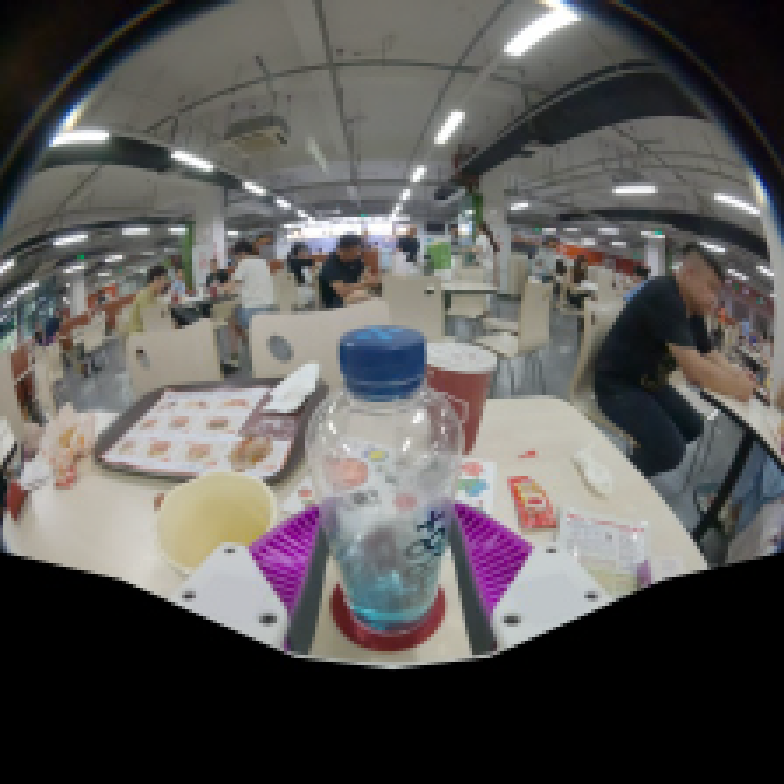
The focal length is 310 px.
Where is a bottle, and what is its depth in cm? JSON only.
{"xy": [386, 453], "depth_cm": 9.1}
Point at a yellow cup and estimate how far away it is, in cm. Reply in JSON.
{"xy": [215, 509], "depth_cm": 18.8}
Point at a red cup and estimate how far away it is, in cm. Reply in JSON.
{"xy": [463, 372], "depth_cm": 31.5}
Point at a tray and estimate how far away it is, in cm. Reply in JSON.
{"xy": [141, 411], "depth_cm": 45.4}
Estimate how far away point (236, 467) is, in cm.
34.1
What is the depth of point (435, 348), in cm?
36.8
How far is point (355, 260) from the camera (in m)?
2.475
